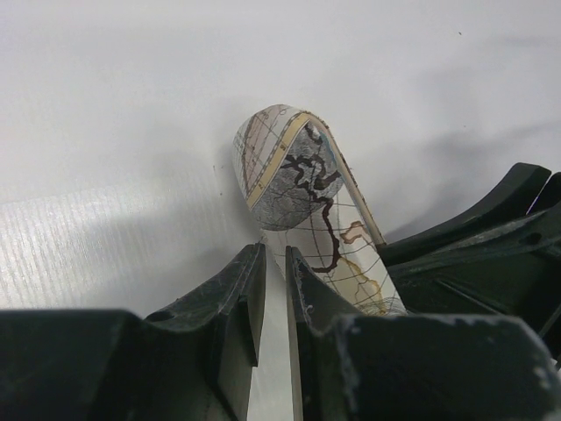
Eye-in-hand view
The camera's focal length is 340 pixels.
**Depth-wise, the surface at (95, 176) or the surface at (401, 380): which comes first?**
The surface at (401, 380).

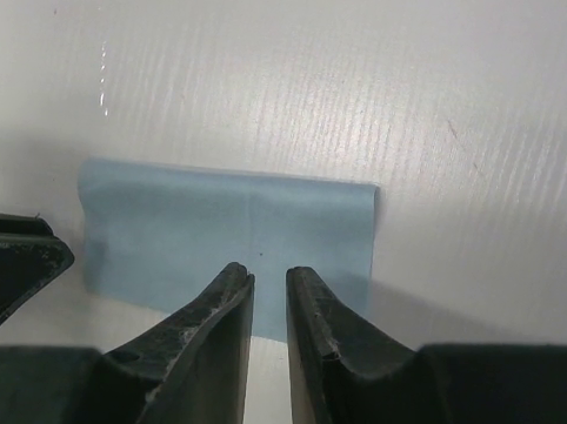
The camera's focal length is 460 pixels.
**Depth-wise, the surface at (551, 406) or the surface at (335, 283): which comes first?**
The surface at (551, 406).

